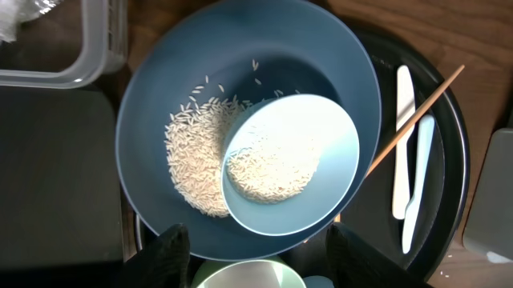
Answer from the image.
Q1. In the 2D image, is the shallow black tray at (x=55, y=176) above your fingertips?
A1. Yes.

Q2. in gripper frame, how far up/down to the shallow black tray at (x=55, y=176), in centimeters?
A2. Shift 5cm down.

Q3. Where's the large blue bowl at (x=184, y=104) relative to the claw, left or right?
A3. Left, judging by the image.

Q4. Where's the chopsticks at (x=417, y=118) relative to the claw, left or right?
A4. Right, judging by the image.

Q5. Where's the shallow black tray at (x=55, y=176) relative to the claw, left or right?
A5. Left, judging by the image.

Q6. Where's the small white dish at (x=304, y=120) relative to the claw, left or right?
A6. Right, judging by the image.

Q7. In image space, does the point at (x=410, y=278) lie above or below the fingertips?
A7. The point at (x=410, y=278) appears below the fingertips in the photo.

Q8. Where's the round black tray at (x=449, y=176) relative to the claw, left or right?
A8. Right, judging by the image.

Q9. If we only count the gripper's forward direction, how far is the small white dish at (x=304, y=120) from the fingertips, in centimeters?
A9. 15cm.

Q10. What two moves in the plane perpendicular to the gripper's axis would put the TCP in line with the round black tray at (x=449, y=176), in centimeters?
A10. The gripper should go 23cm right and 10cm down.

